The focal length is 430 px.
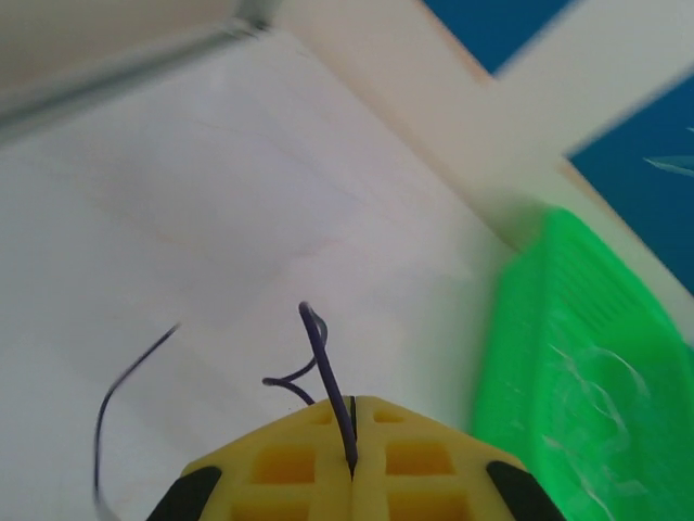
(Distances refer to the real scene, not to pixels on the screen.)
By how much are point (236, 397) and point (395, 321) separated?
0.541 ft

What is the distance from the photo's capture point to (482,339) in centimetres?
45.0

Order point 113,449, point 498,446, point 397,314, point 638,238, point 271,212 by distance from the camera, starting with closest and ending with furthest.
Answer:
1. point 113,449
2. point 498,446
3. point 271,212
4. point 397,314
5. point 638,238

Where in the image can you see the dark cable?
(325,364)

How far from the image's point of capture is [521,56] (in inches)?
17.91

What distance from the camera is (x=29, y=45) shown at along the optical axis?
0.31 m

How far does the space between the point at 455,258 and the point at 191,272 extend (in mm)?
305

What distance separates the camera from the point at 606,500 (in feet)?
1.41

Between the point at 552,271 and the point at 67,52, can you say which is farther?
the point at 552,271

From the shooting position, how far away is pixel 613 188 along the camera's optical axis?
49.7 cm

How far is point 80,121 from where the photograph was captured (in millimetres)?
303

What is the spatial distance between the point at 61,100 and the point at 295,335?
249 millimetres

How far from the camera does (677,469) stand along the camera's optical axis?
0.42m

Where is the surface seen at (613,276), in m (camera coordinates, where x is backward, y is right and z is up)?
(-0.525, 0.330, -0.020)

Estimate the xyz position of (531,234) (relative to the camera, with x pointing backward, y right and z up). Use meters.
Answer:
(-0.572, 0.248, 0.033)

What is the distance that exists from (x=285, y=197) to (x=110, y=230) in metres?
0.15

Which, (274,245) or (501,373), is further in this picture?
(501,373)

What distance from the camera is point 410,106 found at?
0.53 meters
